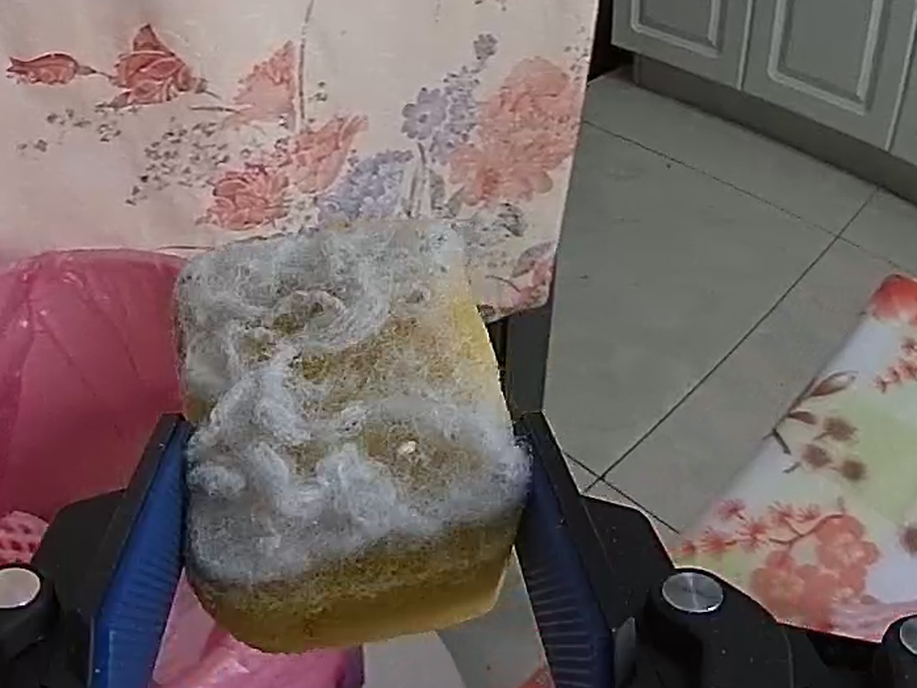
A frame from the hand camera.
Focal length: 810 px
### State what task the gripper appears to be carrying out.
It is holding up a worn item, possibly to drop it into a lined bin.

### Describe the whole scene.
A black gripper with blue pads holds a worn yellow sponge with a fuzzy grey layer on it. Behind it are a hanging floral cloth and a pink plastic bag, with another floral covering at the right. A grey tiled floor and panelled cabinet doors are visible in the background.

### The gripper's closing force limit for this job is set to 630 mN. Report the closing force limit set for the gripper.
630 mN

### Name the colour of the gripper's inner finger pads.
Blue

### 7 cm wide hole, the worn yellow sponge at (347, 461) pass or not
yes

